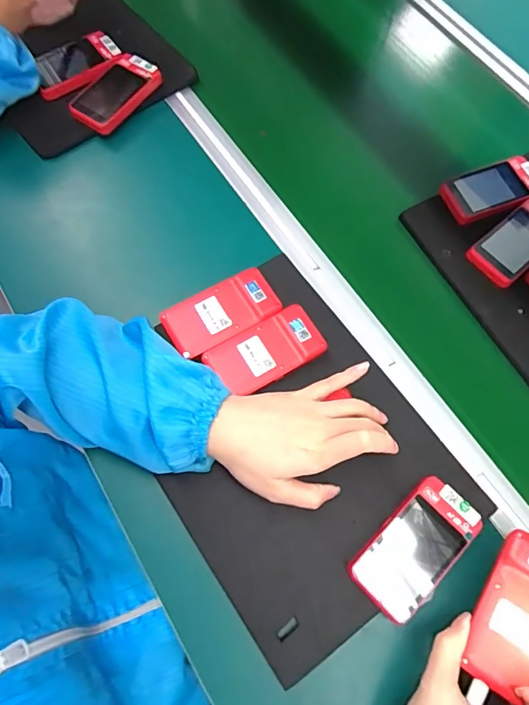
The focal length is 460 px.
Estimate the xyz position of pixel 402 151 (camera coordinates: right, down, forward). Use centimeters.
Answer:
(37.5, -54.5, 125.7)

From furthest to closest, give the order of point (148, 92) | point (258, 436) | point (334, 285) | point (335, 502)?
point (148, 92) > point (334, 285) > point (335, 502) > point (258, 436)

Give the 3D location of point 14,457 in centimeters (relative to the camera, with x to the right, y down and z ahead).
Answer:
(-19.6, 8.2, 36.2)

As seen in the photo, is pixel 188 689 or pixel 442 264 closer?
pixel 188 689

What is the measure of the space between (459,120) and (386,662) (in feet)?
3.946

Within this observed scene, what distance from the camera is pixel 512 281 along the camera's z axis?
53.1 cm

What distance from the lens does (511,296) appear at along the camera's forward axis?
537 mm

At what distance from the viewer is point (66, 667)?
0.922 ft

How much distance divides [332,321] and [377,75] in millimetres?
850

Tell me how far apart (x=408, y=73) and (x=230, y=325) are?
0.915 meters

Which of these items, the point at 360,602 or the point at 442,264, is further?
the point at 442,264

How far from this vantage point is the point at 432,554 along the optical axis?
1.355 ft

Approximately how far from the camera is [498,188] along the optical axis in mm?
581

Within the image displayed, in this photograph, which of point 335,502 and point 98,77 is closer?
point 335,502

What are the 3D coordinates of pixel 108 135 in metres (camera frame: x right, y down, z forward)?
(-0.203, -0.281, 0.600)

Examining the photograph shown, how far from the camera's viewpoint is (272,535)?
429 millimetres

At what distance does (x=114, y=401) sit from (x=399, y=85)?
1063 millimetres

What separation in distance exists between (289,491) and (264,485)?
0.071 ft

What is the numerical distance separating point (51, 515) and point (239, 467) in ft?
0.518

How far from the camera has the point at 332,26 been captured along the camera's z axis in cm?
101.1

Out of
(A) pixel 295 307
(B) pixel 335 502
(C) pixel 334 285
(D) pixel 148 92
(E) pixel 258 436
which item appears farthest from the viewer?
(D) pixel 148 92

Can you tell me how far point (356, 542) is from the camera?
0.426m

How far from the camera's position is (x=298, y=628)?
1.320 feet
